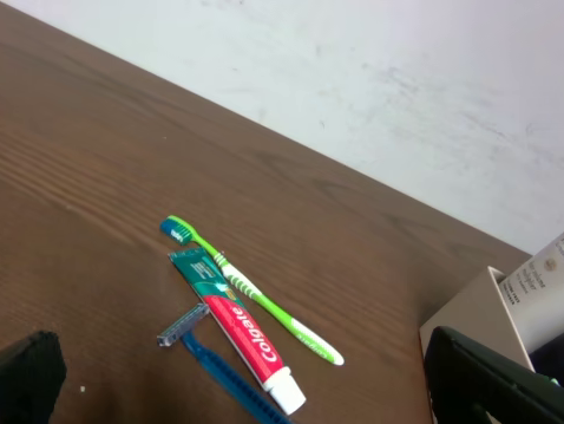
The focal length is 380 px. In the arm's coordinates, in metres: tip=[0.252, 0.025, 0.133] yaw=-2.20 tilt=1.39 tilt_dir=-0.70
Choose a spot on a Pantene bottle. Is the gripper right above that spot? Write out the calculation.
Pantene bottle: pixel (556, 288)
Spot straight below the gripper: below the picture
Offset right in the picture: about 0.238 m
Offset up in the picture: about 0.116 m
Picture right, in the arm's axes = (cos(yaw), sin(yaw)) = (cos(-2.20), sin(-2.20)) = (-0.589, -0.808)
Picture up, in the arm's axes = (-sin(yaw), cos(yaw)) = (0.808, -0.589)
Move = offset right * picture right + offset up * picture up = 0.238 * (-0.589, -0.808) + 0.116 * (0.808, -0.589) = (-0.046, -0.261) m
Target = tip + move = (0.252, 0.025) + (-0.046, -0.261) = (0.206, -0.236) m
Distance to move = sqrt((-0.046)^2 + (-0.261)^2) = 0.265 m
Lined up (within 0.02 m)? 0.265 >= 0.02, so no
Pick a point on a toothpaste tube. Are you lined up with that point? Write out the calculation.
Toothpaste tube: pixel (191, 260)
Spot straight below the gripper: below the picture
Offset right in the picture: about 0.017 m
Offset up in the picture: about 0.167 m
Picture right, in the arm's axes = (cos(yaw), sin(yaw)) = (cos(-2.20), sin(-2.20)) = (-0.589, -0.808)
Picture up, in the arm's axes = (-sin(yaw), cos(yaw)) = (0.808, -0.589)
Move = offset right * picture right + offset up * picture up = 0.017 * (-0.589, -0.808) + 0.167 * (0.808, -0.589) = (0.125, -0.112) m
Target = tip + move = (0.252, 0.025) + (0.125, -0.112) = (0.377, -0.087) m
Distance to move = sqrt(0.125^2 + (-0.112)^2) = 0.168 m
Lined up (within 0.02 m)? 0.168 >= 0.02, so no
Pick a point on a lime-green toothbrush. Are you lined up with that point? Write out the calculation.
Lime-green toothbrush: pixel (176, 226)
Spot straight below the gripper: below the picture
Offset right in the picture: about 0.000 m
Offset up in the picture: about 0.206 m
Picture right, in the arm's axes = (cos(yaw), sin(yaw)) = (cos(-2.20), sin(-2.20)) = (-0.589, -0.808)
Picture up, in the arm's axes = (-sin(yaw), cos(yaw)) = (0.808, -0.589)
Move = offset right * picture right + offset up * picture up = 0.000 * (-0.589, -0.808) + 0.206 * (0.808, -0.589) = (0.166, -0.121) m
Target = tip + move = (0.252, 0.025) + (0.166, -0.121) = (0.418, -0.096) m
Distance to move = sqrt(0.166^2 + (-0.121)^2) = 0.205 m
Lined up (within 0.02 m)? 0.205 >= 0.02, so no
